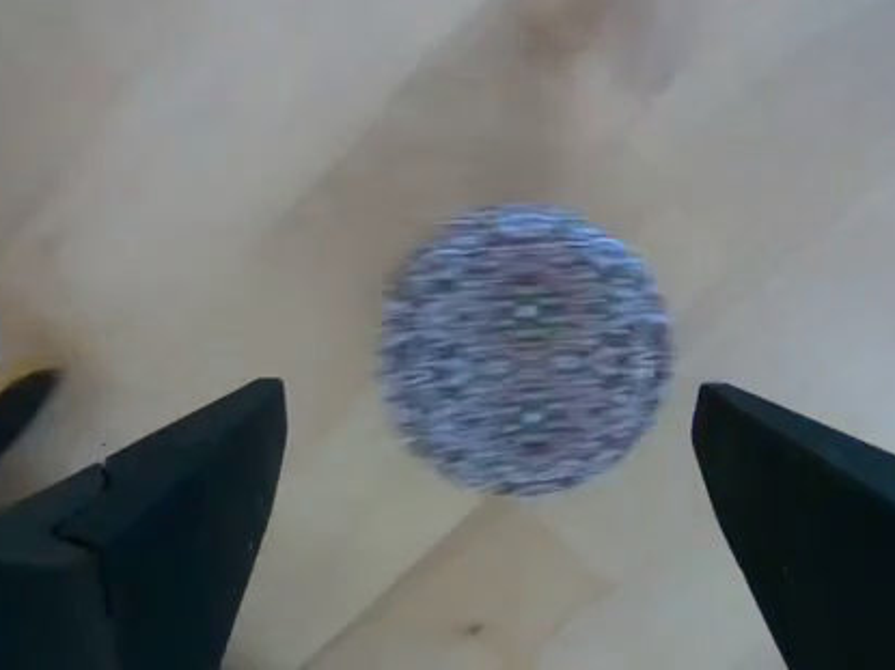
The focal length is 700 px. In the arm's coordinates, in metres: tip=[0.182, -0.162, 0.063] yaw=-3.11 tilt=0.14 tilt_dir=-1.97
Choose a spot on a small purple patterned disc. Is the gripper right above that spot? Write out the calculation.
Small purple patterned disc: pixel (525, 313)
Going straight down, the gripper lands at: (461, 344)
Offset right in the picture: about 0.013 m
Offset up in the picture: about 0.006 m
Picture right, in the arm's axes = (cos(yaw), sin(yaw)) = (cos(-3.11), sin(-3.11)) = (-1.000, -0.032)
Picture up, in the arm's axes = (-sin(yaw), cos(yaw)) = (0.032, -1.000)
Move = offset right * picture right + offset up * picture up = 0.013 * (-1.000, -0.032) + 0.006 * (0.032, -1.000) = (-0.013, -0.006) m
Goal = tip + move = (0.182, -0.162) + (-0.013, -0.006) = (0.169, -0.168) m
Distance to move = sqrt((-0.013)^2 + (-0.006)^2) = 0.014 m
Lined up (within 0.02 m)? 0.014 < 0.02, so yes
